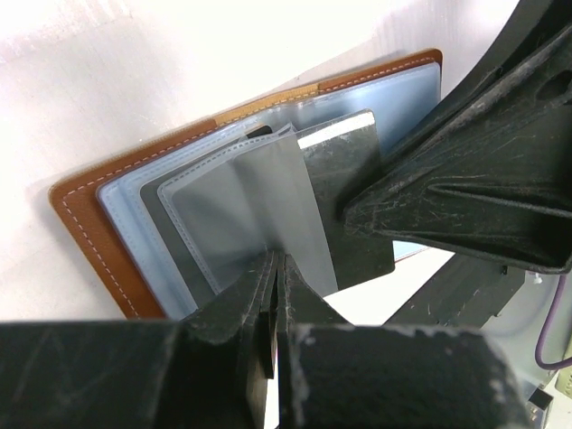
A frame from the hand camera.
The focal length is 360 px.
Please determine whether point (145, 393) is closer to the camera than point (135, 135). Write 1 for yes and 0 for no.
1
Quick one: depth of point (71, 192)? Use centimeters. No need to be exact.
11
Along the viewing direction, how far away is point (406, 180)? Use centimeters. No need to be exact.
13
